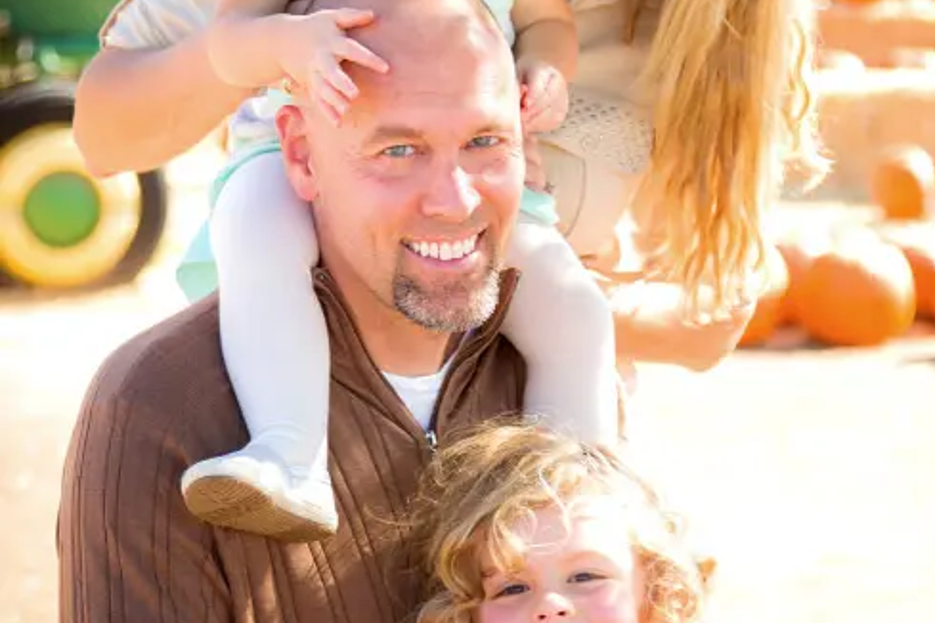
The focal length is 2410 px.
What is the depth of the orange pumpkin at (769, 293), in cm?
898.4
